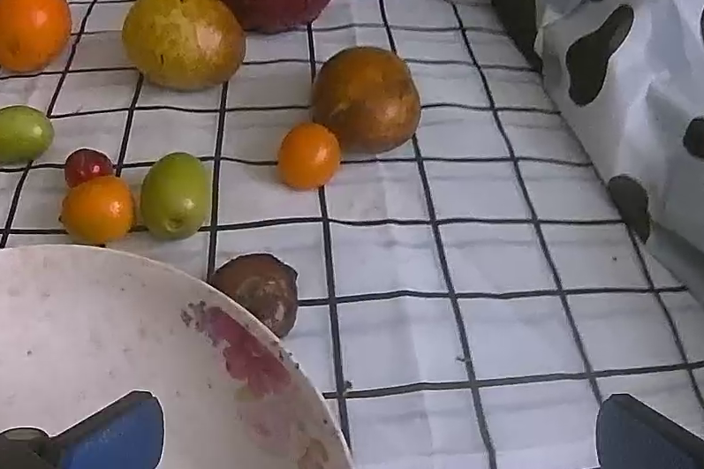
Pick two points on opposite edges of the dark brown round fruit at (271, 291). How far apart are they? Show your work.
Physical span: about 2.9 cm
Edges: (231, 260), (296, 311)
Span in pixels = sqrt((296 - 231)^2 + (311 - 260)^2) = 83 px
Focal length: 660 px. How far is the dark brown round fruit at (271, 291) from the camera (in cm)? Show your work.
Distance from the camera = focal length * physical span / span in pixels = 660 * 2.9 / 83 = 23.1 cm
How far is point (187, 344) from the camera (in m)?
0.209
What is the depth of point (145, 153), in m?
0.293
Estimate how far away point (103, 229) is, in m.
0.244
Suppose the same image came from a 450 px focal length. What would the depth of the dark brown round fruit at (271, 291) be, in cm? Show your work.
Distance from the camera = focal length * physical span / span in pixels = 450 * 2.9 / 83 = 15.7 cm
